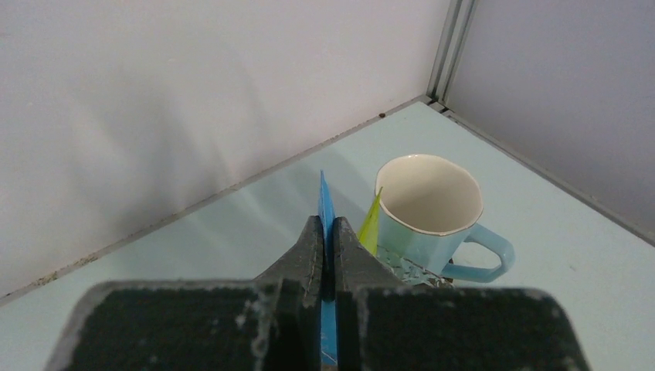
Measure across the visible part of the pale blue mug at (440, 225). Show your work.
Physical size ≈ 8.5 cm
Edges: (422, 266), (467, 171)
Apparent size = √((467 - 422)² + (266 - 171)²) = 105 px
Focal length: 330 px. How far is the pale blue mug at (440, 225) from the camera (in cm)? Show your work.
Depth = focal length · physical size / apparent size = 330 · 8.5 / 105 = 26.7 cm
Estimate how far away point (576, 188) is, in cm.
47.8
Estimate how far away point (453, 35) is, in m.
0.533
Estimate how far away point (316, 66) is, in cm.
42.2
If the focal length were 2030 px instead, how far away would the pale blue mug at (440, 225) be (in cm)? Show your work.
Depth = focal length · physical size / apparent size = 2030 · 8.5 / 105 = 164.3 cm
